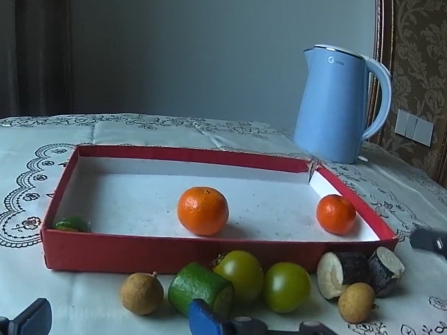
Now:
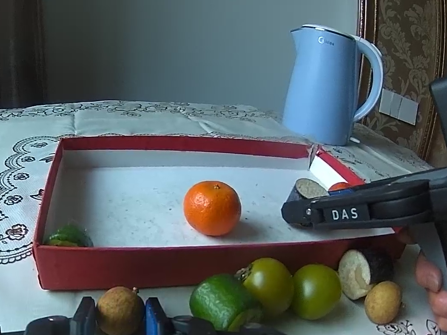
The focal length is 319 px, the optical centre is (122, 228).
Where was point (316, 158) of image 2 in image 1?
[315, 173]
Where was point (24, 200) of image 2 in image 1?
[41, 198]
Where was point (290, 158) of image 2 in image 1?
[291, 172]
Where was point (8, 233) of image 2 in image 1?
[24, 223]
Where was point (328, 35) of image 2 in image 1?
[338, 55]
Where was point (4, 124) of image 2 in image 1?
[28, 130]
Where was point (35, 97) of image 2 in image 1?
[62, 106]
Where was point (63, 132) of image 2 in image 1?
[82, 140]
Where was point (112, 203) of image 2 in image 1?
[117, 204]
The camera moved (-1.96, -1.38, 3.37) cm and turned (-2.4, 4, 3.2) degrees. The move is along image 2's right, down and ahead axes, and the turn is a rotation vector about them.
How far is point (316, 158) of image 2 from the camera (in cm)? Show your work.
Same point in image 1: (315, 173)
Lens distortion: too large to triangulate
Depth ≈ 34.6 cm
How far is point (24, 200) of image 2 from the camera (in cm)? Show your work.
Same point in image 1: (41, 198)
Lens distortion: small
With the camera's turn undone = (41, 198) rotated by (2.4, -4, -3.2) degrees = (14, 189)
Disparity in y = 189 - 200 = -11 px
Pixels from centre = 189 - 228 = -39 px
Depth = (focal length × move down - pixels from centre × move ahead) / disparity = (319 × (-1.38) - (-39) × 3.37) / (-11) = (-440.22 - (-131.43)) / (-11) = -308.79 / (-11) = 28.1 cm
